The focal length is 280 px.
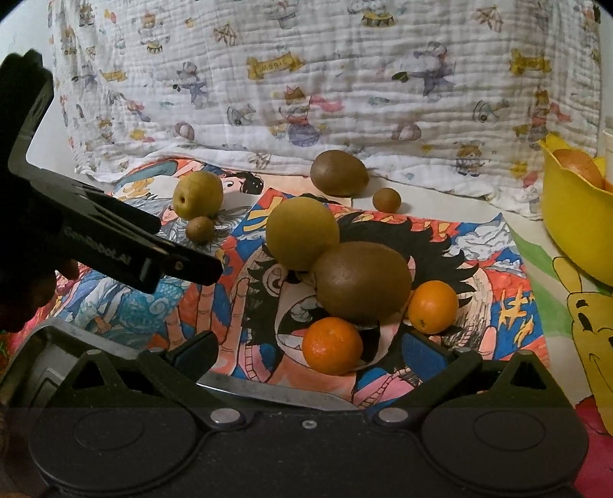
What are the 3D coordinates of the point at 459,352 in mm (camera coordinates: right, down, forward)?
(52, 31, 87)

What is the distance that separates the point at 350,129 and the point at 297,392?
0.978 feet

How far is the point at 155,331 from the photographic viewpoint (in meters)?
0.19

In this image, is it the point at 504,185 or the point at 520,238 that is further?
the point at 504,185

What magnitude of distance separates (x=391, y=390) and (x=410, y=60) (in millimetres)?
318

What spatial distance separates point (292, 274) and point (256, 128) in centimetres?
22.7

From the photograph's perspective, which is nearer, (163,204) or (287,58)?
(287,58)

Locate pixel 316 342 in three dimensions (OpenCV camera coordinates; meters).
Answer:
(0.004, 0.043, 0.155)

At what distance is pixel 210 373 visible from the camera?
0.15m

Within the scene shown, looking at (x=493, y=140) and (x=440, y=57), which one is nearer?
(x=440, y=57)

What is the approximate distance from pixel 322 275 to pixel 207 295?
0.10 m

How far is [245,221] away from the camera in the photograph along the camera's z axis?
279mm

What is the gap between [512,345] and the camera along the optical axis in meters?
0.14

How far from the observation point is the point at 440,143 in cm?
30.2

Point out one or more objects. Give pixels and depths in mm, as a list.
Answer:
- patterned white blanket (307, 84): 294 mm

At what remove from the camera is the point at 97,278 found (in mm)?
229

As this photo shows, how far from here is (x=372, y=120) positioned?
0.998ft

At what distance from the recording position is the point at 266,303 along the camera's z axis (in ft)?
0.68
